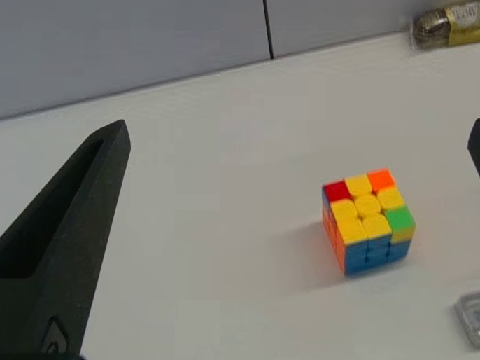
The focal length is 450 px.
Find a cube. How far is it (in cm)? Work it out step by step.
Position in the image: (368, 219)
Opposite edges: (354, 176), (382, 265)
Span in the image = √((382 − 354)² + (265 − 176)²) = 93 px
True span ≈ 7.6 cm
Depth = focal length × true span / span in the image = 450 × 7.6 / 93 = 36.8 cm
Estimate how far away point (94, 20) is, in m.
0.46
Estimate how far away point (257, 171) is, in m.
0.45
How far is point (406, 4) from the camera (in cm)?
52.5
